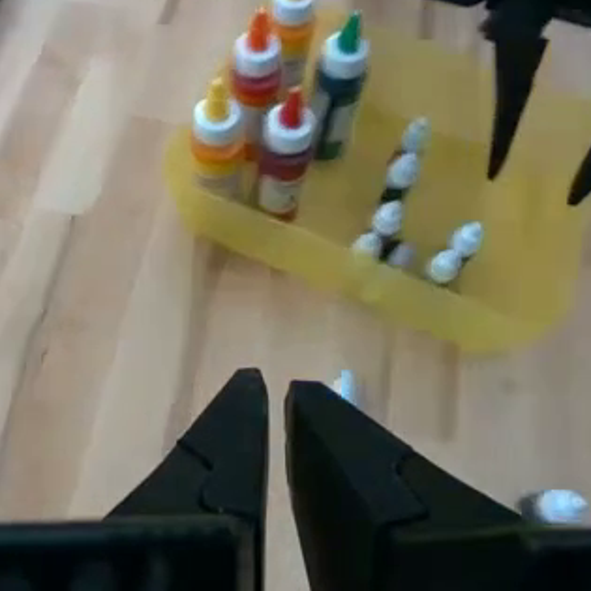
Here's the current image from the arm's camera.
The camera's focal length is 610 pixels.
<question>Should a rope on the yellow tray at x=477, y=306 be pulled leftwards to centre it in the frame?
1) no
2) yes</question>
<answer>2</answer>
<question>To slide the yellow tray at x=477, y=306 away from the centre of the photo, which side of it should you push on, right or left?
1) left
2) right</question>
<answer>1</answer>
